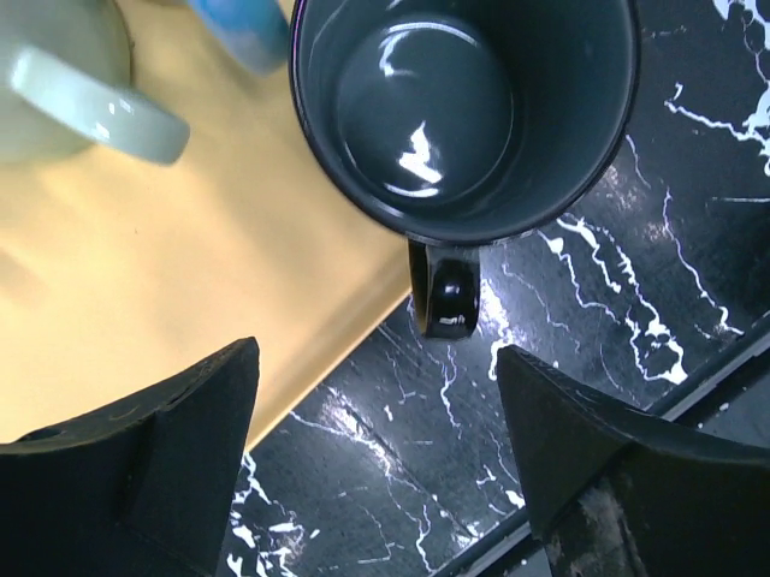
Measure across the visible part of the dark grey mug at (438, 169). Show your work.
True size ≈ 7.4 cm
Edge pixels: (324, 169), (604, 169)
Apparent size = 604 - 324 = 280 px
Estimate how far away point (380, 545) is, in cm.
24.8
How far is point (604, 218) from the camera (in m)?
0.22
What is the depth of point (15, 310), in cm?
20.5
